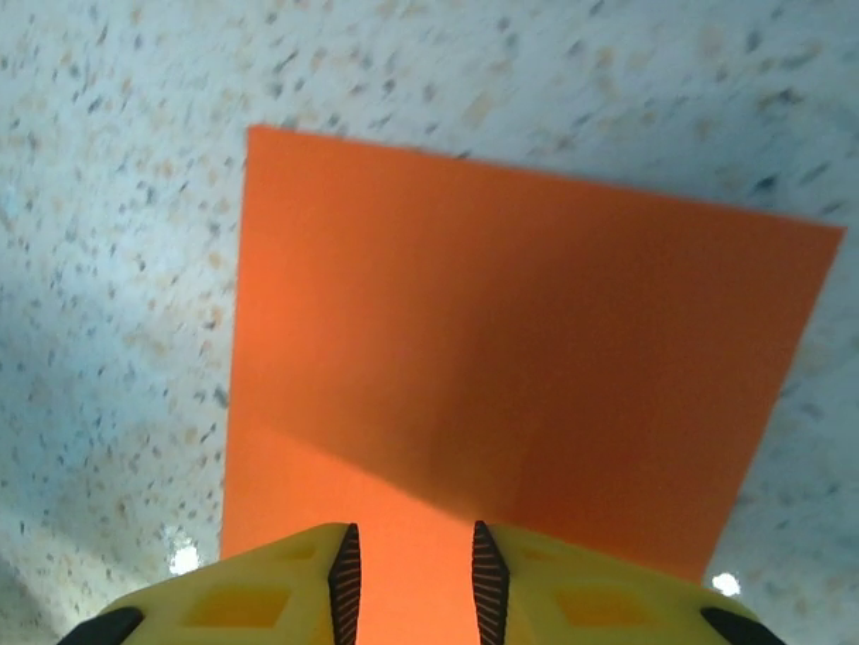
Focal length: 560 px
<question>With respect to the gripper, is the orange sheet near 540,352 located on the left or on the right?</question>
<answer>Right.</answer>
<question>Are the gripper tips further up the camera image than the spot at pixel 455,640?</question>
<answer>Yes.</answer>
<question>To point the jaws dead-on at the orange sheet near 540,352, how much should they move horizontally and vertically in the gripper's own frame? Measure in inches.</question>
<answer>0.8 in to the right, 1.2 in up.</answer>
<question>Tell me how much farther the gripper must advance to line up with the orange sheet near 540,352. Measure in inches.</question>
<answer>0.5 in.</answer>
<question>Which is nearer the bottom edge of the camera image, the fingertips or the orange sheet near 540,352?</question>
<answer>The fingertips.</answer>
